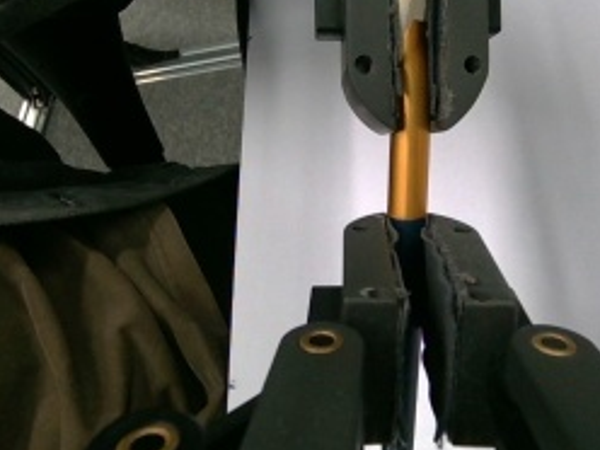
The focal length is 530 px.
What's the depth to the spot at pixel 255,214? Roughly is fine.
10 in.

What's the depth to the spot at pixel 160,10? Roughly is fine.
54 in.

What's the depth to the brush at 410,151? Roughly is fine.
3 in.

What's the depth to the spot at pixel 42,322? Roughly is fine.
11 in.

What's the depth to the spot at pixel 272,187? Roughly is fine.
10 in.

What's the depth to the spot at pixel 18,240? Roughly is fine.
13 in.

